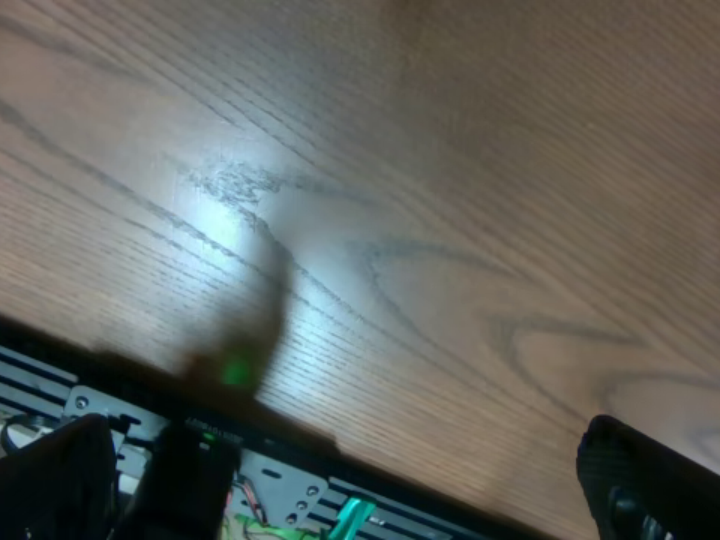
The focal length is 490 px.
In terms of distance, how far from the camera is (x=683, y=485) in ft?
0.225

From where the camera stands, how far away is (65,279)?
0.320 metres

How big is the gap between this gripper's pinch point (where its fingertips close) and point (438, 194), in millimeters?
226

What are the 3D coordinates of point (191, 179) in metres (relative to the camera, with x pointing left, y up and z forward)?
(0.102, 0.055, 0.291)

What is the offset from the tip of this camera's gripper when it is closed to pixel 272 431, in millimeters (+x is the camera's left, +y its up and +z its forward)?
(66, -95, 290)

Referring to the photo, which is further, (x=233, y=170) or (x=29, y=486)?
(x=233, y=170)

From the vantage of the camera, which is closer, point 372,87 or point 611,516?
point 611,516

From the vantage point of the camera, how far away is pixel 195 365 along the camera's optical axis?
35.4 cm

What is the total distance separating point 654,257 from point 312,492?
29.9 centimetres

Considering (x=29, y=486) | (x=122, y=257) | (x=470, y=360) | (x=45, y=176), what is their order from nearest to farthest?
(x=29, y=486), (x=45, y=176), (x=122, y=257), (x=470, y=360)

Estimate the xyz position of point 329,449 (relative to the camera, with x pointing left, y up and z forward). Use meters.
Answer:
(0.026, -0.146, 0.396)

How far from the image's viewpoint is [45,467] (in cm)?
7.3

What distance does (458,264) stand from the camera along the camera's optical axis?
0.322 m

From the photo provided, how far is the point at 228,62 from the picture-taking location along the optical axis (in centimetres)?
26.3

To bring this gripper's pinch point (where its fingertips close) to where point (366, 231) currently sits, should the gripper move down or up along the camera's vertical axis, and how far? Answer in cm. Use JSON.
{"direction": "up", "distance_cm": 5.8}

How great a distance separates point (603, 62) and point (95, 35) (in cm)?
27.6

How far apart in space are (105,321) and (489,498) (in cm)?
34.7

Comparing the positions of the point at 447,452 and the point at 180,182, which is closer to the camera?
the point at 180,182

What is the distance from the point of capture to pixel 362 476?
397 millimetres

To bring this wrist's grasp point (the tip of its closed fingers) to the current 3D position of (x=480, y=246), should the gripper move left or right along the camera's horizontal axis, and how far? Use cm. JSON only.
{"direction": "right", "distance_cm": 8.2}

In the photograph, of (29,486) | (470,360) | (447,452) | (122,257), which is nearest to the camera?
(29,486)

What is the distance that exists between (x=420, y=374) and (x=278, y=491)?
0.473 feet

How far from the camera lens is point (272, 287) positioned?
0.326m

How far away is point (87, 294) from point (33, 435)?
133mm

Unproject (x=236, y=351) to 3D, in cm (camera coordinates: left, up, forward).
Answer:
(9.0, -5.9, 35.0)

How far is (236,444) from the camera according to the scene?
354mm

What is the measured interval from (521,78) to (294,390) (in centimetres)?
25.9
